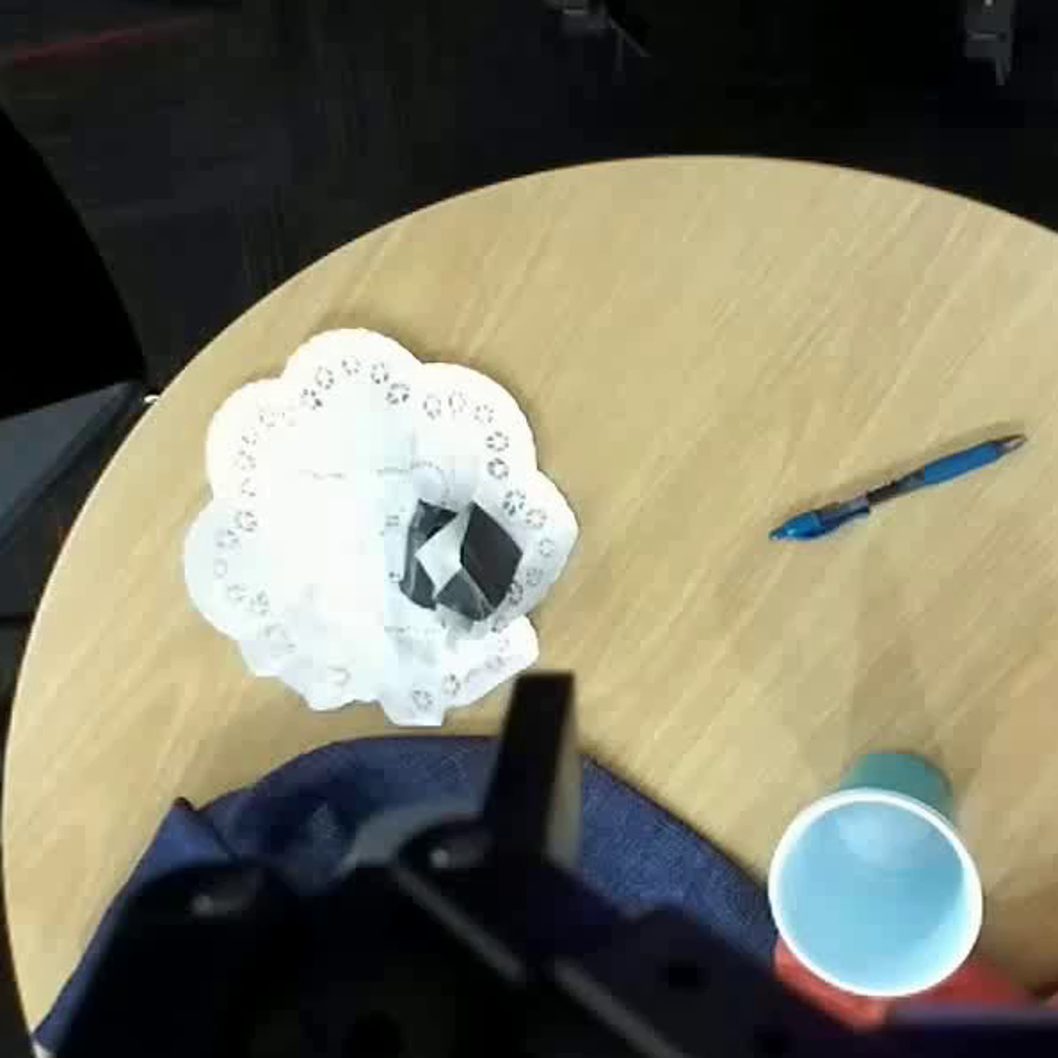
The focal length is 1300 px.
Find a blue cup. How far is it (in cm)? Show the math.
Pixel: (877, 891)
Opposite edges: (773, 915), (965, 848)
Apparent span = √((965 − 773)² + (915 − 848)²) = 203 px
True span ≈ 10.6 cm
Distance from the camera = focal length × true span ÷ apparent span = 1300 × 10.6 ÷ 203 = 67.9 cm
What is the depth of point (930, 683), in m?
0.707
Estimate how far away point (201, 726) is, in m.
0.781
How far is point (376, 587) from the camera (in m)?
0.728
